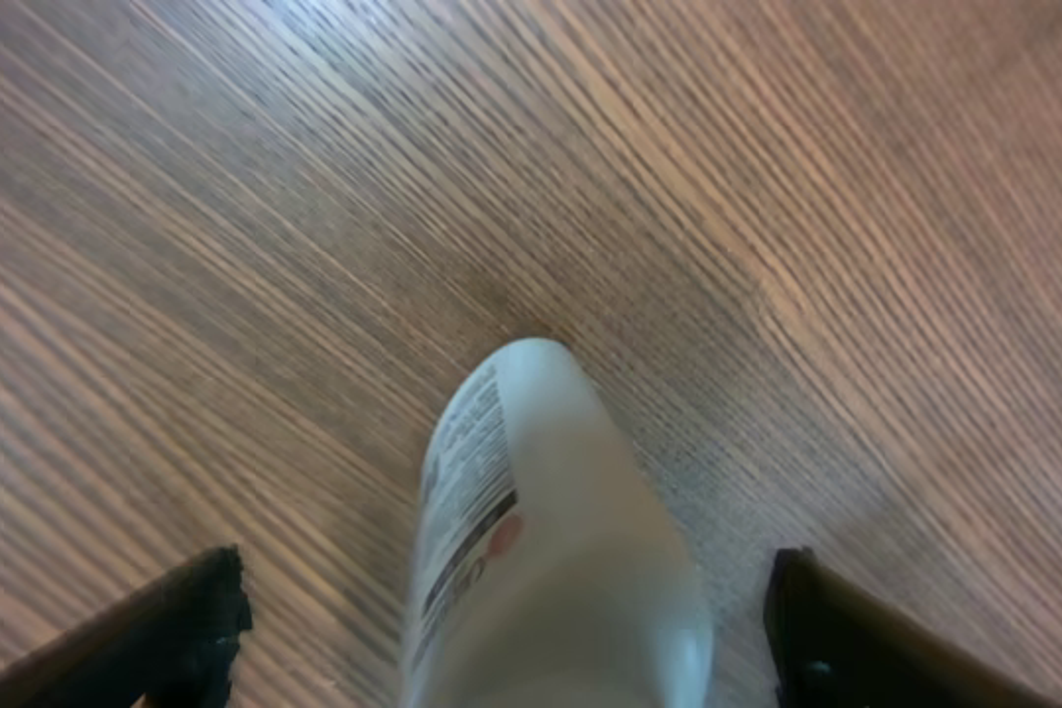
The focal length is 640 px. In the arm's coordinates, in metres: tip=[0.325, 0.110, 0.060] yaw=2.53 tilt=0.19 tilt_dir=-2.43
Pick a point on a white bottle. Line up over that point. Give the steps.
White bottle: at (557, 610)
Spot straight below the gripper: (492, 410)
Gap right in the image ≈ 0.004 m
Gap up in the image ≈ 0.013 m (as if seen from straight overhead; perspective puts the point's pixel below the landing spot)
Image right, in the arm's axes = (cos(yaw), sin(yaw)) = (cos(2.53), sin(2.53)) = (-0.819, 0.574)
Image up, in the arm's axes = (-sin(yaw), cos(yaw)) = (-0.574, -0.819)
Move = gap right × image right + gap up × image up = 0.004 × (-0.819, 0.574) + 0.013 × (-0.574, -0.819) = (-0.011, -0.008) m
Goal = tip + move = (0.325, 0.110) + (-0.011, -0.008) = (0.314, 0.102) m
Distance to move = √((-0.011)² + (-0.008)²) = 0.014 m
Already lined up (within 0.02 m)? 0.014 < 0.02, so yes
